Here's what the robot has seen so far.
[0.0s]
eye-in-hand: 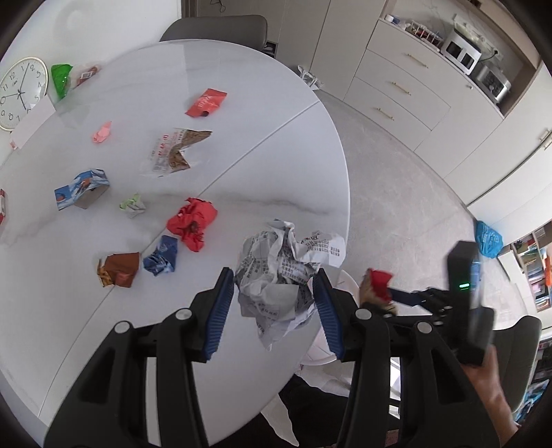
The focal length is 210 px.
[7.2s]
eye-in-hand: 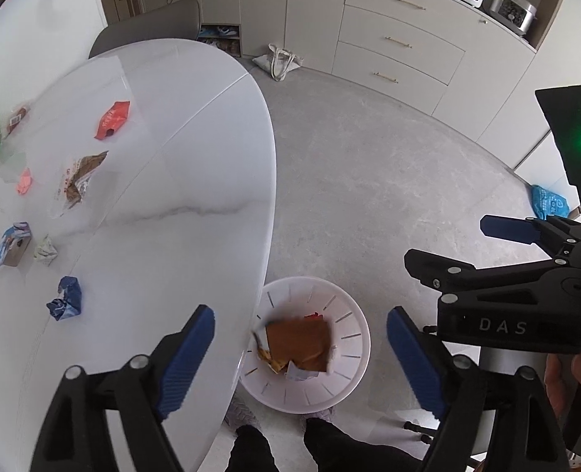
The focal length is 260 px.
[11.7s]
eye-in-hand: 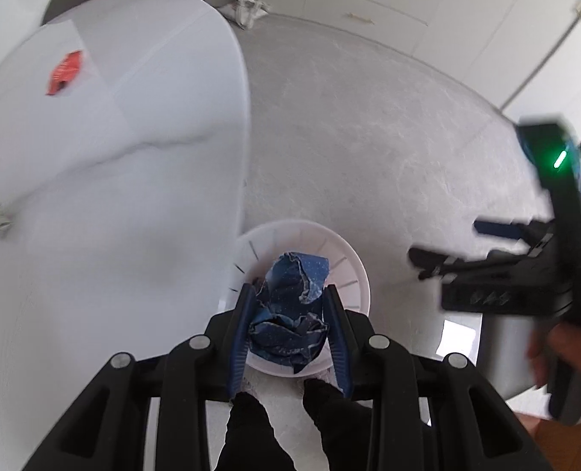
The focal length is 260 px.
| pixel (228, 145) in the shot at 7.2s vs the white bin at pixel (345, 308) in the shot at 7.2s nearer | pixel (228, 145) in the shot at 7.2s |
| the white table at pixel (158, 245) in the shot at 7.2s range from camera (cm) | 24.7 |
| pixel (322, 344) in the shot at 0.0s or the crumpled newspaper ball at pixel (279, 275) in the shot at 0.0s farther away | pixel (322, 344) in the shot at 0.0s |
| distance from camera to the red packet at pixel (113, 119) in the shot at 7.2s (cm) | 31.5 |
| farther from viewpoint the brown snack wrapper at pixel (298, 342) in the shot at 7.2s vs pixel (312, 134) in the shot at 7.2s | pixel (312, 134) in the shot at 7.2s |
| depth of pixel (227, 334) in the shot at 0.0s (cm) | 22.1 |
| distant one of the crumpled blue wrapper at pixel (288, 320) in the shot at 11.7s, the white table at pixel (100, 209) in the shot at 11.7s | white table |
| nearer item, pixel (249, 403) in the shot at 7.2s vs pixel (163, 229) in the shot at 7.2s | pixel (163, 229) in the shot at 7.2s |
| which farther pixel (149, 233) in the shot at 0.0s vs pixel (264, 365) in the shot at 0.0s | pixel (149, 233) in the shot at 0.0s |
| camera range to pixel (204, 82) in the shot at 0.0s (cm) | 40.1 |
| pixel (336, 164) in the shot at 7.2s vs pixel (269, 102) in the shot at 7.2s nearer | pixel (336, 164) in the shot at 7.2s |
